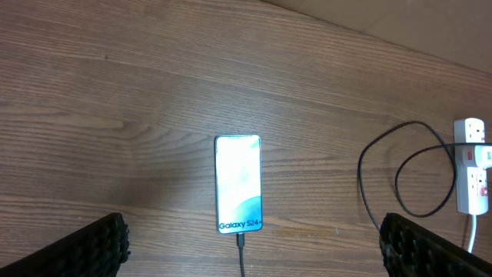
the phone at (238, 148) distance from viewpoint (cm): 41.1
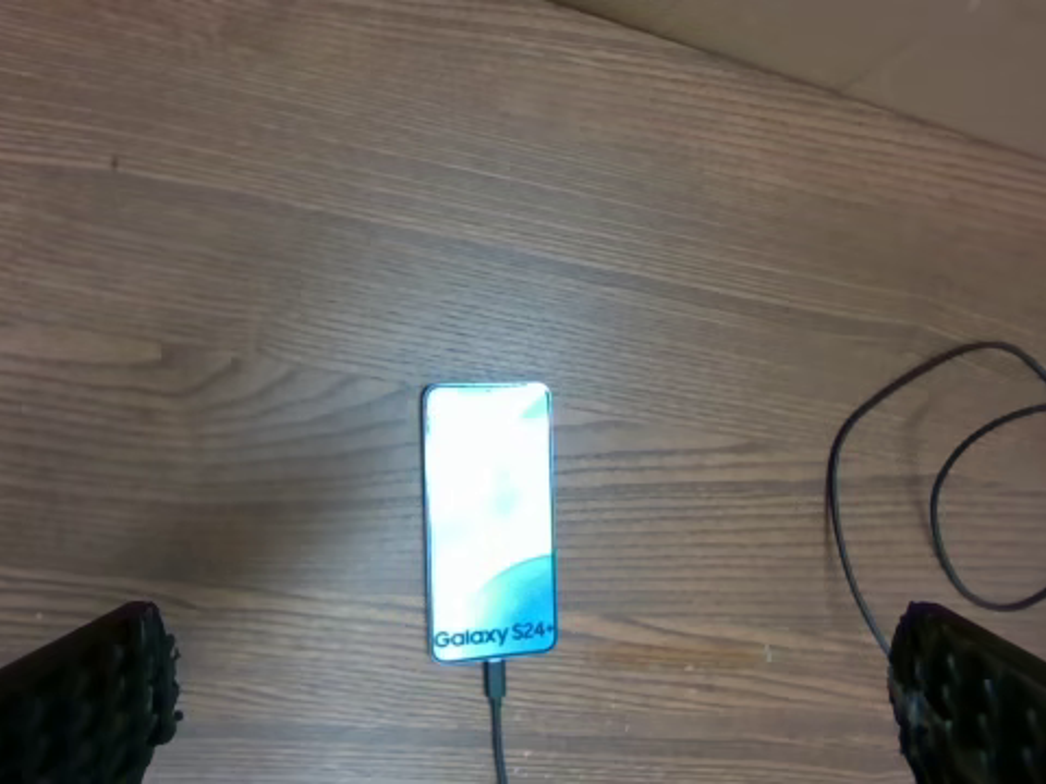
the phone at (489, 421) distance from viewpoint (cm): 41.1
